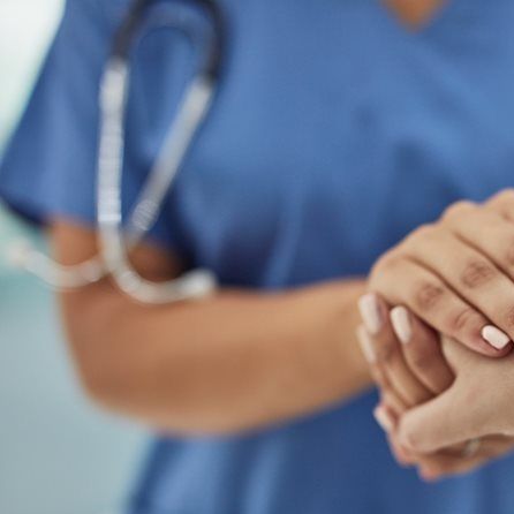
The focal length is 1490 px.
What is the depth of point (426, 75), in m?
0.886
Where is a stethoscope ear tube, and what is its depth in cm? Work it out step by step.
Pixel: (150, 189)
Edges: (127, 62), (145, 302)
Size in pixels = sqrt((145 - 127)^2 + (302 - 62)^2) = 241 px
Real size ≈ 14.1 cm
Distance = focal length * real size / size in pixels = 1490 * 14.1 / 241 = 87.2 cm
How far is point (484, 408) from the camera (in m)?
0.712
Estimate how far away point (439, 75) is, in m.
0.886
